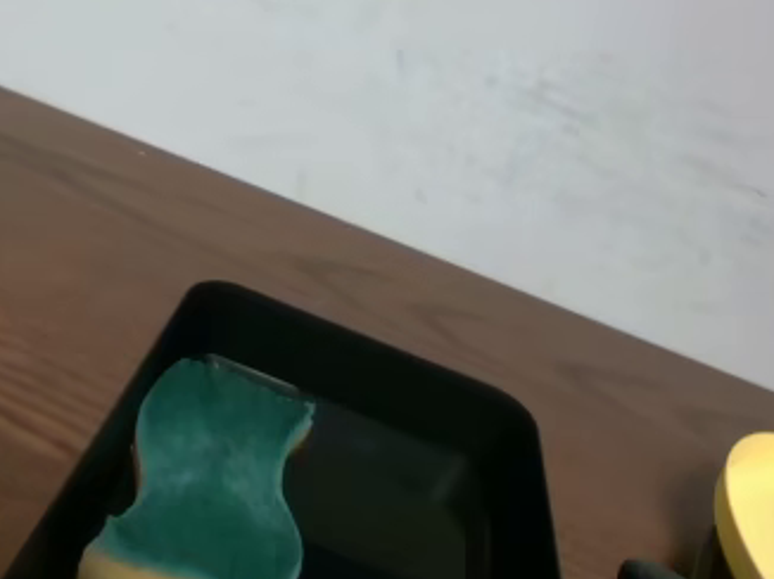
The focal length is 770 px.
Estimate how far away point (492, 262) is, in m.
0.609
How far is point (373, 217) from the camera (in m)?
0.608
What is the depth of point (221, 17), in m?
0.553
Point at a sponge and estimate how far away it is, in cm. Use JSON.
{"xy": [193, 558], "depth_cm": 26.3}
